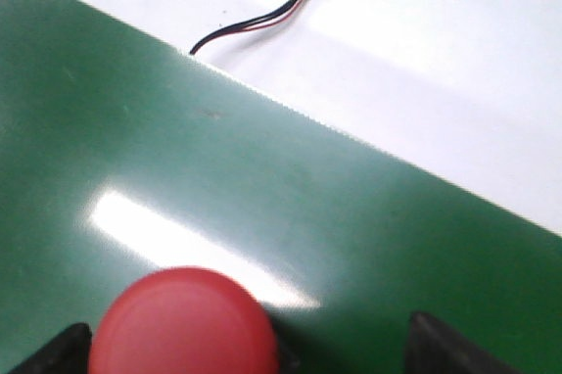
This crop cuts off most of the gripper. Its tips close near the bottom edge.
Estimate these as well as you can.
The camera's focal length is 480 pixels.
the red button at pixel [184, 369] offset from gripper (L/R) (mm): left by 14
